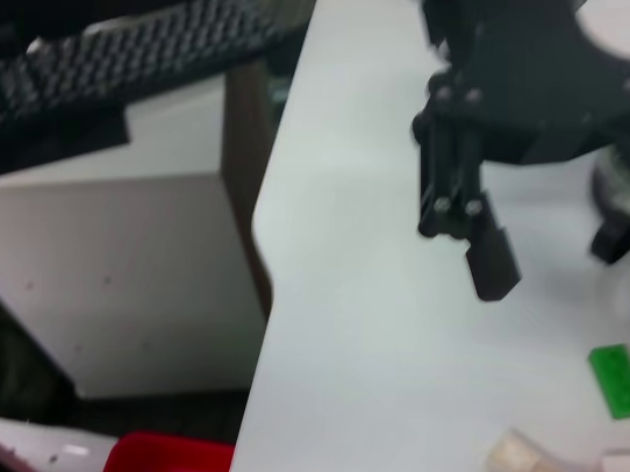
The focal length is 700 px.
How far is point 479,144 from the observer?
0.257 metres

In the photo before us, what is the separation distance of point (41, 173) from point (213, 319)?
0.986 ft

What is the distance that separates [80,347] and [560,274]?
78.0 cm

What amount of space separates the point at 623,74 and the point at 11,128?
2.082 ft

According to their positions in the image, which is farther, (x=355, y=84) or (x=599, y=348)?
(x=355, y=84)

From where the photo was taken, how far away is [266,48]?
0.773m

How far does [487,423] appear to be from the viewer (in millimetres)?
310

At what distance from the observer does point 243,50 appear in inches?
30.32

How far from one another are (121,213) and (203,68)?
0.179m

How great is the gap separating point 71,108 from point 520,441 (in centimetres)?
59.7

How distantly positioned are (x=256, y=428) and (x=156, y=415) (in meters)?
0.820

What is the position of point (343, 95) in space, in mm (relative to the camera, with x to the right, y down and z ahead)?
(18, -89, 450)

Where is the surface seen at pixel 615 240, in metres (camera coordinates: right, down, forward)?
(0.142, 0.002, 0.332)

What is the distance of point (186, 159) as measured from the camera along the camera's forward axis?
714 millimetres

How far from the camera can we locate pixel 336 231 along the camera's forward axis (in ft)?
1.265

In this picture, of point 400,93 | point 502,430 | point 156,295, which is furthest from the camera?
point 156,295

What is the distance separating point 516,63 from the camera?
0.861 ft

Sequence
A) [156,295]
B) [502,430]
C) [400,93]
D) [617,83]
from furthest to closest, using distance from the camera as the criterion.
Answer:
[156,295], [400,93], [502,430], [617,83]

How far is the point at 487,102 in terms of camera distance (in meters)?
0.256

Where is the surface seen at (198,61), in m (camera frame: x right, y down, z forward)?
(-0.125, -0.187, 0.765)

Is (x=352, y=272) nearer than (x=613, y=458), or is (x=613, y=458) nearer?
(x=613, y=458)

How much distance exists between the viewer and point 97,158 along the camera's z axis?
0.724 meters

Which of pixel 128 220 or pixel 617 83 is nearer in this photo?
pixel 617 83
